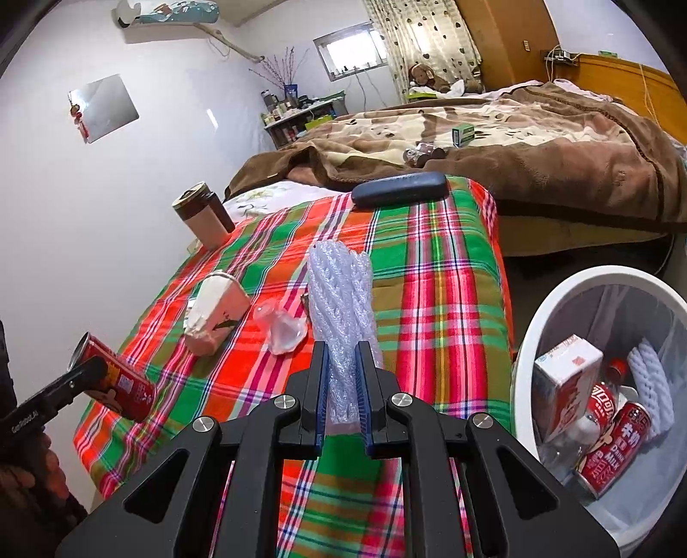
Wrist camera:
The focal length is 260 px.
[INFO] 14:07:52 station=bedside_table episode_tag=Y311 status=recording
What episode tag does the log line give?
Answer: The episode tag is Y311.
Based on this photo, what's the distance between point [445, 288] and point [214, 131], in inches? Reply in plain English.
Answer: The 3D distance between point [445, 288] and point [214, 131] comes to 80.1 inches.
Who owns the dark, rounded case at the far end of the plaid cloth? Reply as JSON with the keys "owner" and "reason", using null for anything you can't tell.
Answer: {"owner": null, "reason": "The photo doesn't show who the case belongs to."}
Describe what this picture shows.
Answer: A black two-fingered gripper reaches over a plaid-covered table holding cans, a paper cup and bubble wrap, with a lined bin to the right and a bed behind.
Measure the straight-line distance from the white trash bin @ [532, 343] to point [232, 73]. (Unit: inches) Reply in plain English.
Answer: The straight-line distance between the white trash bin @ [532, 343] and point [232, 73] is 106.5 inches.
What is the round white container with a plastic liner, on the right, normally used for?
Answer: Holding rubbish
